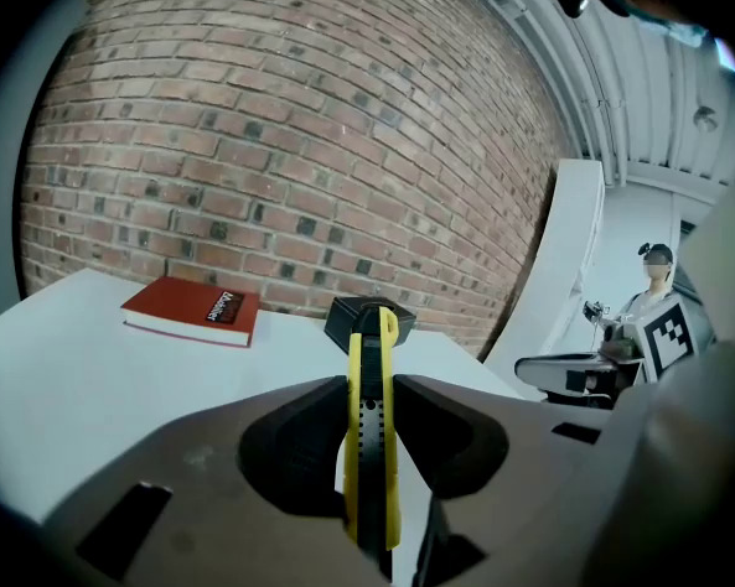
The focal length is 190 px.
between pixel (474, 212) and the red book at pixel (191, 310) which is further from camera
pixel (474, 212)
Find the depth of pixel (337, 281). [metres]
about 0.490 meters
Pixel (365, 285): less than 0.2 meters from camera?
no
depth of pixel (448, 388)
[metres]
about 0.074 meters
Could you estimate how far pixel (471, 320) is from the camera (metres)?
about 0.841 meters
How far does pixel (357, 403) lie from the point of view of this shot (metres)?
about 0.098 meters
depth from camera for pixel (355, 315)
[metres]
about 0.374 meters
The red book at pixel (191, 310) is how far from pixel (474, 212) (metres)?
about 0.839 meters
